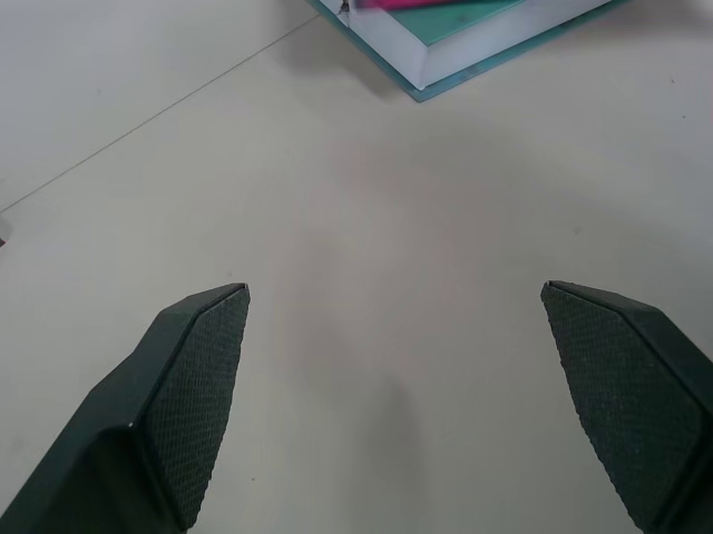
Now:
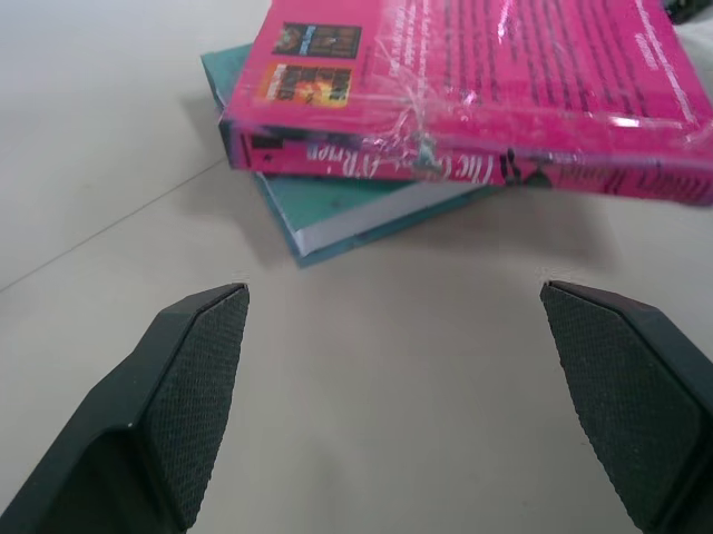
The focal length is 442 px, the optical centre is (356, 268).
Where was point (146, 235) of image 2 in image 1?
[171, 140]
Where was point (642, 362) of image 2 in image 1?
on the gripper
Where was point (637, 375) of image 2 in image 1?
on the gripper
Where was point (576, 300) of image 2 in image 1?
on the gripper
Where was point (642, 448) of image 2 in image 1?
on the gripper
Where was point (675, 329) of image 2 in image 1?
on the gripper
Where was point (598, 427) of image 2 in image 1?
on the gripper
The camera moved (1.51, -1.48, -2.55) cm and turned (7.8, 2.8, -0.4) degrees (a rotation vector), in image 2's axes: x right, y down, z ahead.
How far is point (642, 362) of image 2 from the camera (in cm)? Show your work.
Same point in image 1: it moves with the camera, so can't triangulate
Depth ≈ 6.8 cm
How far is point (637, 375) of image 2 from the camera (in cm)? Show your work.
Same point in image 1: it moves with the camera, so can't triangulate
Depth ≈ 6.9 cm
